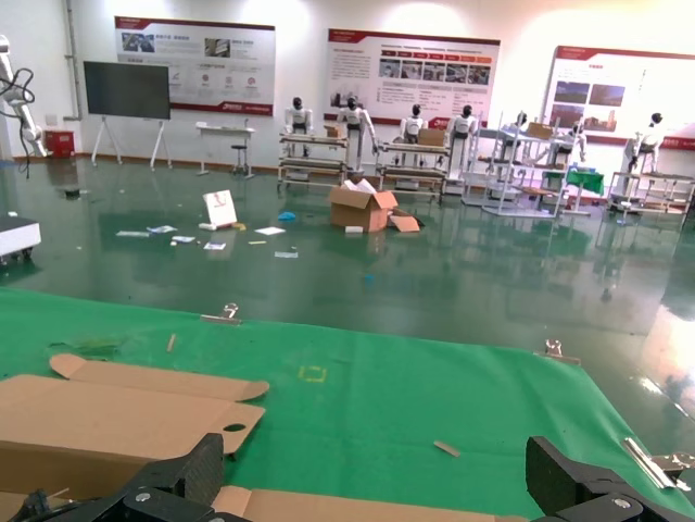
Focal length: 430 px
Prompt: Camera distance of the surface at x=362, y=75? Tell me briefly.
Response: I'd estimate 547 cm.

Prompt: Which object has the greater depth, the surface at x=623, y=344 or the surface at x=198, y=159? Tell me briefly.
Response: The surface at x=198, y=159 is farther.

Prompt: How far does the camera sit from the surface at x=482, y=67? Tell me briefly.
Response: Looks like 517 cm.

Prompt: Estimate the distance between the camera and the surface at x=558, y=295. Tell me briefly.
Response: 299 cm, roughly.

